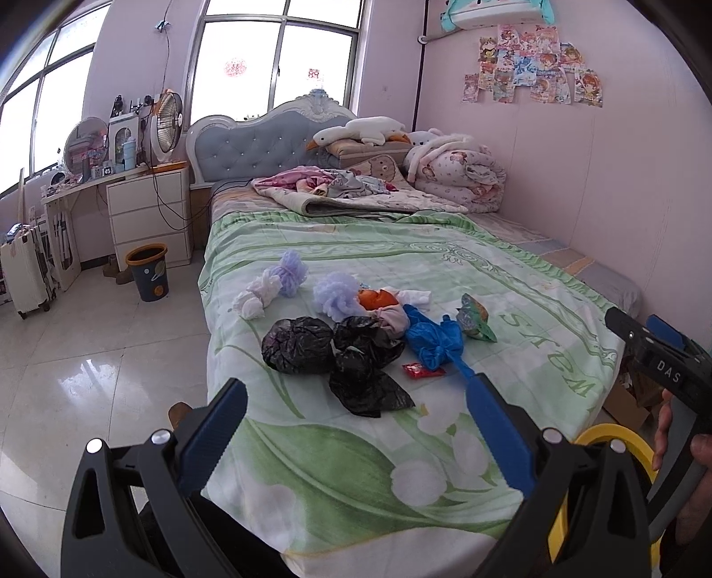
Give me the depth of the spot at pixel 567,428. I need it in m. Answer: 0.243 m
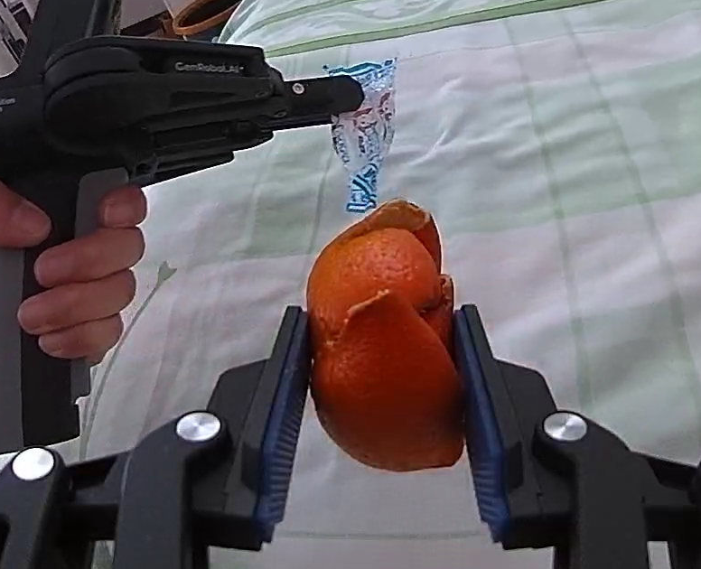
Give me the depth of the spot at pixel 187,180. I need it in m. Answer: 0.365 m
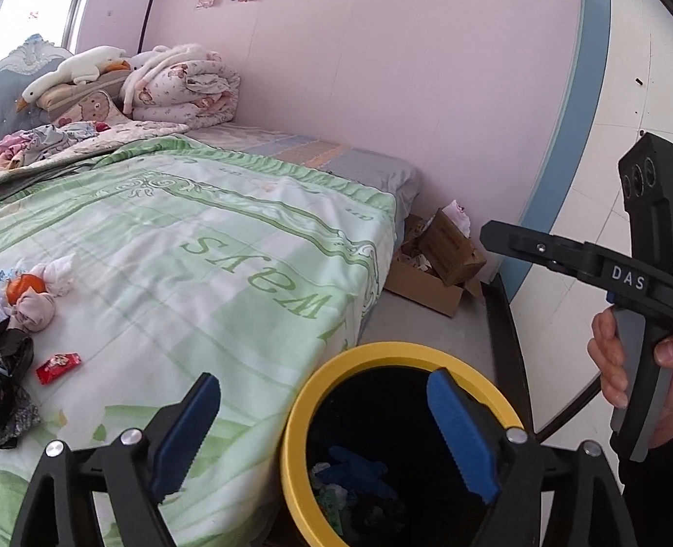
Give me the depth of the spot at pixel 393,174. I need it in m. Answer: 1.093 m
